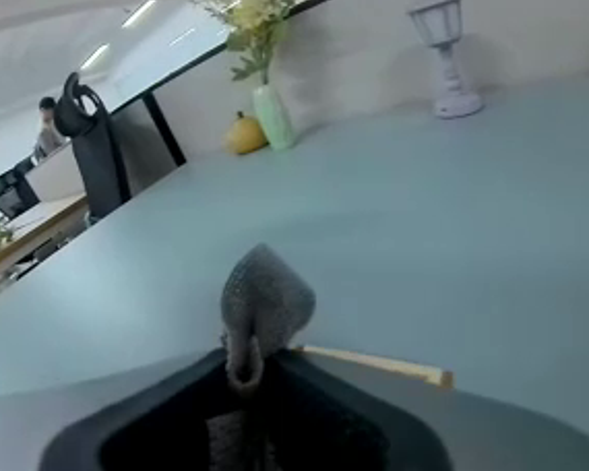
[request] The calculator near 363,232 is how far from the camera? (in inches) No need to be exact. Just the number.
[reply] not in the image
[request] Point to the grey cloth, then give the depth in inches.
[reply] 263,298, 4 inches
[request] Estimate the distance that separates pixel 426,201 and pixel 232,50. (in inches) No need to be exact. Just the number.
[reply] 17
